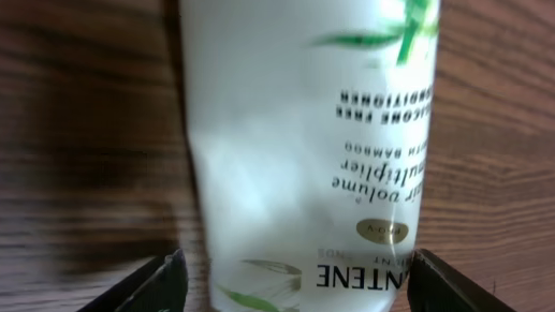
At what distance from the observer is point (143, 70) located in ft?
0.292

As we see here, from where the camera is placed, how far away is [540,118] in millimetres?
161

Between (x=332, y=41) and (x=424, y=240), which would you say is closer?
(x=332, y=41)

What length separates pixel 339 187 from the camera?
0.084 meters

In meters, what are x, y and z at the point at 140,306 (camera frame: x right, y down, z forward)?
(-0.027, 0.030, 0.072)

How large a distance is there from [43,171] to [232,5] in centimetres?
6.1

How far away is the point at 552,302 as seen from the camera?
0.221m

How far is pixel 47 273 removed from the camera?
3.74 inches

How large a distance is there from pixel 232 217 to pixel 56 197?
44 millimetres

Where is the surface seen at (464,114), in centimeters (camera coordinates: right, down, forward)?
(7.8, -1.7, 13.9)

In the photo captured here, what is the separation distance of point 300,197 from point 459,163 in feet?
0.310

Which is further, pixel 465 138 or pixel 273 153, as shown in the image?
pixel 465 138

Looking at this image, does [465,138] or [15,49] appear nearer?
[15,49]

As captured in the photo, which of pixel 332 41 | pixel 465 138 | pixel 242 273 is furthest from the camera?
pixel 465 138

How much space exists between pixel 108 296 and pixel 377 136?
0.064m

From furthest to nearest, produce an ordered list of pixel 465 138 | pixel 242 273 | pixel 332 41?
pixel 465 138
pixel 242 273
pixel 332 41

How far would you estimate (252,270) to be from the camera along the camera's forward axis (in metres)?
0.097

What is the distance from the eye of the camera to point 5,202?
86mm

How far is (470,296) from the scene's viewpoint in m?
0.066

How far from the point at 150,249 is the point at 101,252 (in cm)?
1.3

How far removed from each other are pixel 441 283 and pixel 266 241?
0.141 feet

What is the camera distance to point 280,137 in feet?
0.276

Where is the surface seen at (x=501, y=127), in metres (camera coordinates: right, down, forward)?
(0.102, -0.013, 0.151)
